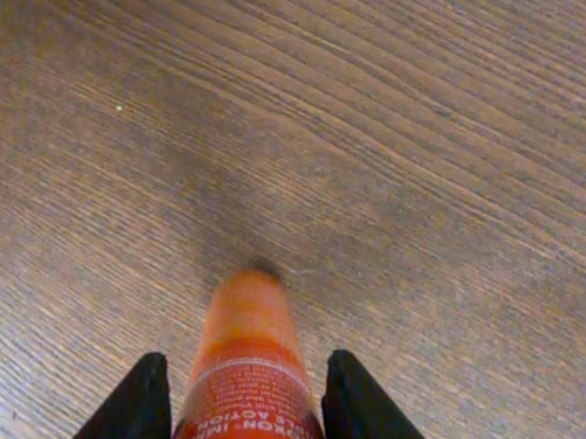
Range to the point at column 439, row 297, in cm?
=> roughly 19.7 cm
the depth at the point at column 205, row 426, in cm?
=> roughly 7.8 cm
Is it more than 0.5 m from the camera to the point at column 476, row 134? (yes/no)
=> no
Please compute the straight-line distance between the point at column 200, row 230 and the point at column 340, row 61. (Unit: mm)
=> roughly 82 mm
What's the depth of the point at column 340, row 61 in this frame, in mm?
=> roughly 199 mm
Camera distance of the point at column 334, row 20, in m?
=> roughly 0.200 m
